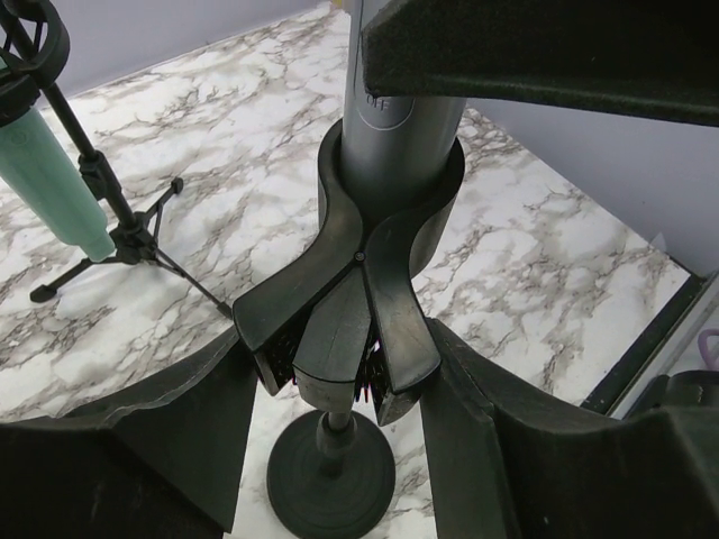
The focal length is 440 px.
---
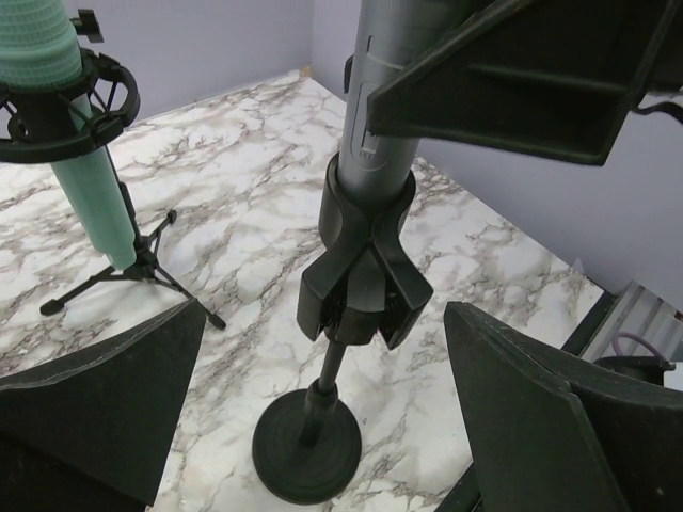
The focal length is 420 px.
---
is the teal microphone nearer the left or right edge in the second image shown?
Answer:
left
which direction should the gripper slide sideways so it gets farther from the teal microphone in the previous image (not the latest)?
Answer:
right
